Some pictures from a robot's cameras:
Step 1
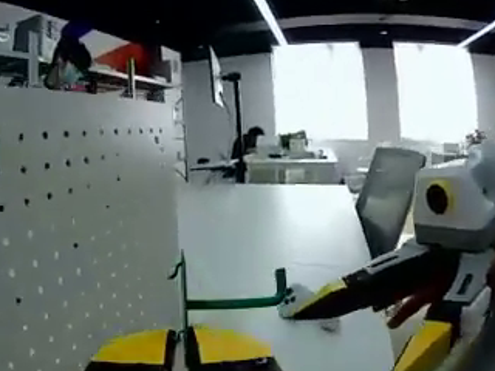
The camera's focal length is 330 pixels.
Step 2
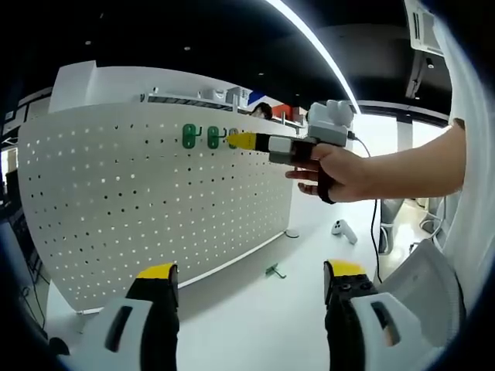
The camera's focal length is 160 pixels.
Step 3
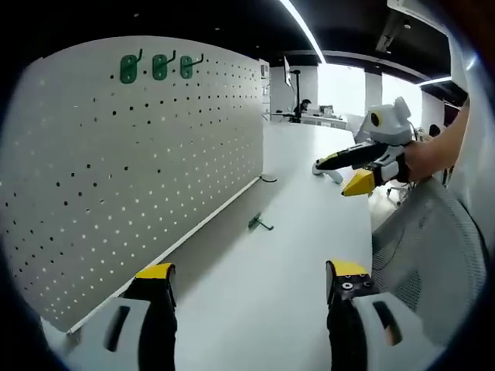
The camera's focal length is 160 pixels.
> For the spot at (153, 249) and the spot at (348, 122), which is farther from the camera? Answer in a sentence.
The spot at (348, 122) is the farther one.
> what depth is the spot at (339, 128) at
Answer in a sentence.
Its depth is about 2.911m.
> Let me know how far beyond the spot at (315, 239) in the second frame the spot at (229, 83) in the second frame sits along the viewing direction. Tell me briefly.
Around 2.405m deeper.
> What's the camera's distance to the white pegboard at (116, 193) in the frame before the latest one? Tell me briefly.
Around 0.190m.
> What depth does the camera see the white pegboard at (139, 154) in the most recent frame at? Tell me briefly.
Approximately 0.189m.
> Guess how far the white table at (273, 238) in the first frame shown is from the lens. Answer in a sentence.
Its depth is about 1.023m.
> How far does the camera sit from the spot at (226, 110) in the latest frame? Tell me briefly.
Looks like 0.321m.
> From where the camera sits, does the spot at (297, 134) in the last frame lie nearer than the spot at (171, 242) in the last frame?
No
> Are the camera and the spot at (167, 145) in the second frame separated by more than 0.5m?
No
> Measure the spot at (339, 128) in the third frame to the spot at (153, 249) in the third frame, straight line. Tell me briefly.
Straight line: 3.650m.
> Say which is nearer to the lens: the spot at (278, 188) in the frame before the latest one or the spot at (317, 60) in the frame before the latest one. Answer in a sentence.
It looks like the spot at (278, 188) in the frame before the latest one is nearer.
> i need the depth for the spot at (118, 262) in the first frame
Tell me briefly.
About 0.338m from the camera.
